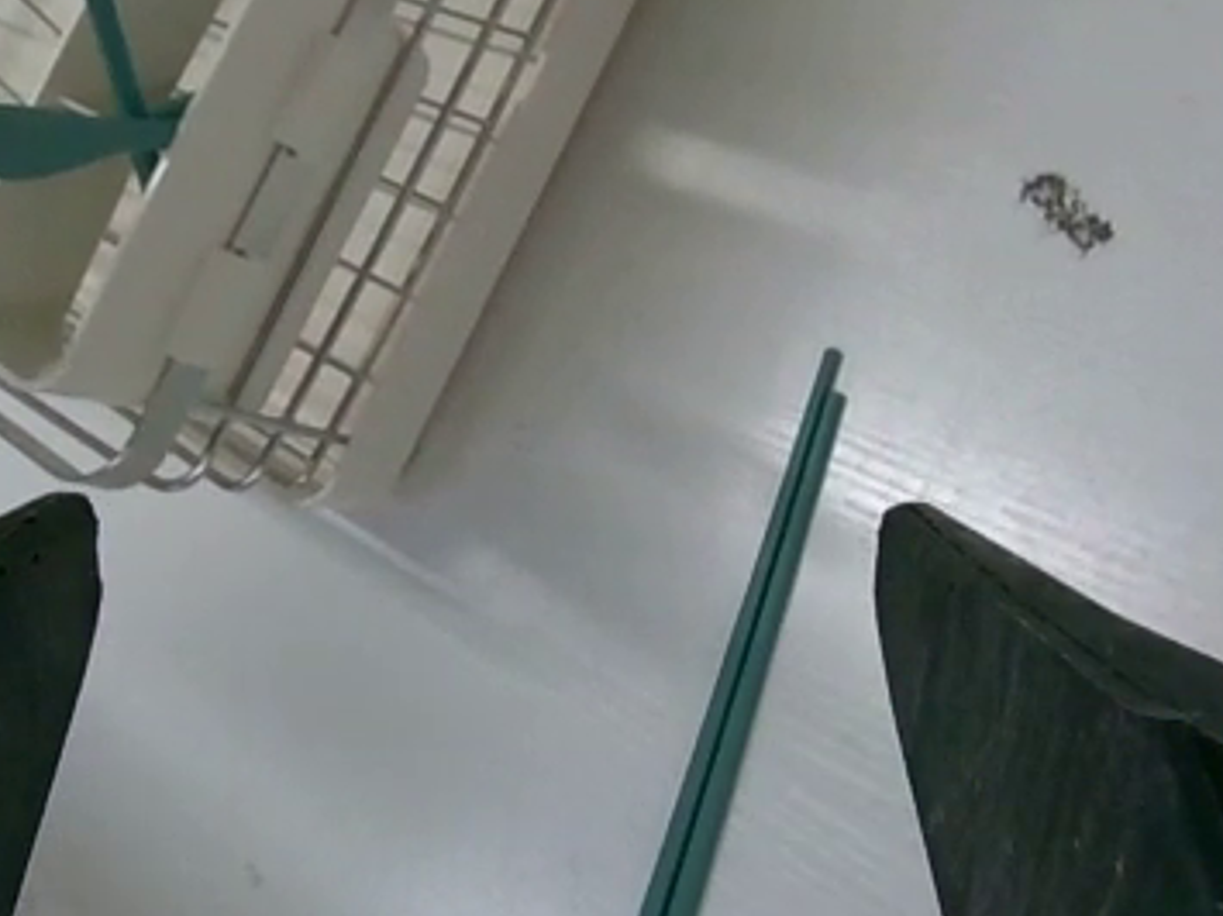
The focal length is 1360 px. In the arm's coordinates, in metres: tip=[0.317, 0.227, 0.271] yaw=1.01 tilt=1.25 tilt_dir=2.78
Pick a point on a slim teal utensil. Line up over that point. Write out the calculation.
Slim teal utensil: at (828, 366)
Going straight down, the gripper lands at: (1006, 696)
Gap right in the image ~ -0.041 m
Gap up in the image ~ 0.097 m
Image right, in the arm's axes = (cos(yaw), sin(yaw)) = (cos(1.01), sin(1.01)) = (0.532, 0.847)
Image up, in the arm's axes = (-sin(yaw), cos(yaw)) = (-0.847, 0.532)
Move = gap right * image right + gap up * image up = -0.041 * (0.532, 0.847) + 0.097 * (-0.847, 0.532) = (-0.104, 0.017) m
Target = tip + move = (0.317, 0.227) + (-0.104, 0.017) = (0.213, 0.244) m
Length of the move = sqrt((-0.104)**2 + 0.017**2) = 0.105 m
Lined up before moving (within 0.02 m)? 0.105 >= 0.02, so no
